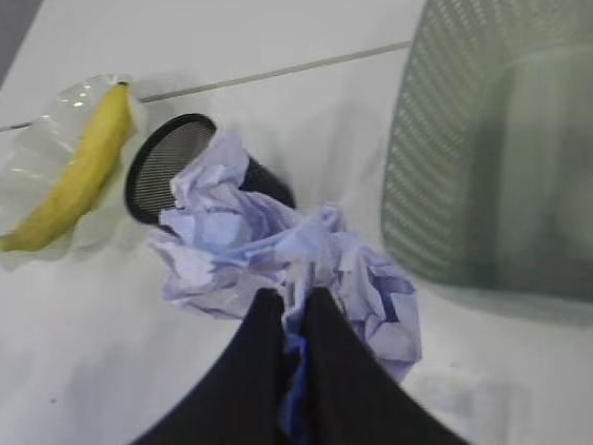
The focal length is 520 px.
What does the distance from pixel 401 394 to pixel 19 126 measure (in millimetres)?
801

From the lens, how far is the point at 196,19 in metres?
0.600

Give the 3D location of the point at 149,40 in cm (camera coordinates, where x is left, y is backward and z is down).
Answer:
(18.5, -64.0, -22.8)

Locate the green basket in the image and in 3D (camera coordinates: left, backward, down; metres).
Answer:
(503, 152), at (-0.133, -0.332, -0.045)

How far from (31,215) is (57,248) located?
51mm

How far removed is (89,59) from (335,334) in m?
0.723

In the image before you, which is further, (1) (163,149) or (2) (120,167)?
(2) (120,167)

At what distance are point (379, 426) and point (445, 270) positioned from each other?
239 millimetres

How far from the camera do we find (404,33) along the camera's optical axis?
42.1 cm

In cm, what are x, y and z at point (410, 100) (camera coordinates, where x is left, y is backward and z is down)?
(-6.5, -29.2, -6.9)

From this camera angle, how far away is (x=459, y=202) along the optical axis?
12.76 inches

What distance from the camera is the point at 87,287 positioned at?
510 mm

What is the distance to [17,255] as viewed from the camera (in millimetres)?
498

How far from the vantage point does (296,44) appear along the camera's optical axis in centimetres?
48.9

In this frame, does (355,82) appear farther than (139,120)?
No

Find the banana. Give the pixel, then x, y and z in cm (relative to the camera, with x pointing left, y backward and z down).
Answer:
(77, 173), at (22.6, -53.3, -5.1)

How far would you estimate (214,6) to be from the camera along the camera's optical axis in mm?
590

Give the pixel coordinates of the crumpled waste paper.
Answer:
[273, 238]

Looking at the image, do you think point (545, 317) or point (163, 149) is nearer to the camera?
point (545, 317)

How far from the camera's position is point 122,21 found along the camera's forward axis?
69.7 cm
